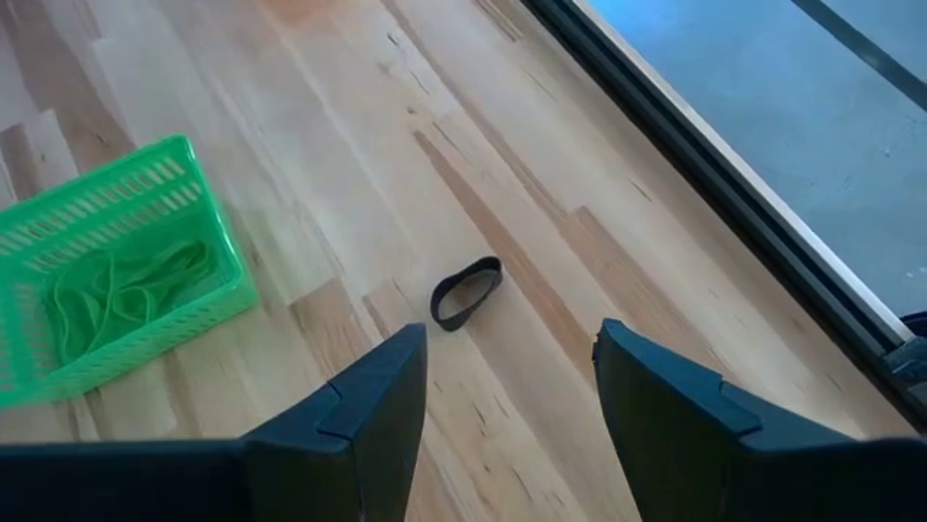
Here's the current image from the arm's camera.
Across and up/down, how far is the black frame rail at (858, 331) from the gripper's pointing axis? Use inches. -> Right 8.5 inches / down 3.1 inches
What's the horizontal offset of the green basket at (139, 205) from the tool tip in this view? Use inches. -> Left 9.0 inches
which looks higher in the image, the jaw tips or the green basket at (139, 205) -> The green basket at (139, 205)
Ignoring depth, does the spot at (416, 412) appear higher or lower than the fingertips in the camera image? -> Lower
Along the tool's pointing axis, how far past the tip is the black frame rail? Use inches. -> Around 5.8 inches
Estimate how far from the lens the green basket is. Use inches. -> Around 12.0 inches
